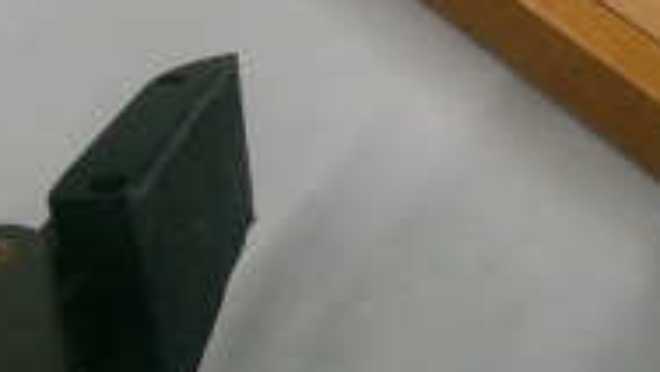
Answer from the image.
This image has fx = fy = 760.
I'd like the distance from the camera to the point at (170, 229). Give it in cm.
8.2 cm.
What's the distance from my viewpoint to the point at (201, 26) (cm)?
Around 14.9 cm.
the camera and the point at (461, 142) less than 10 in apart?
yep
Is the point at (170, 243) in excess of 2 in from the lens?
yep
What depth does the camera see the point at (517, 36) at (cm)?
13.2 cm or so.
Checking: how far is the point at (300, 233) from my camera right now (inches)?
Estimated at 5.2 in.
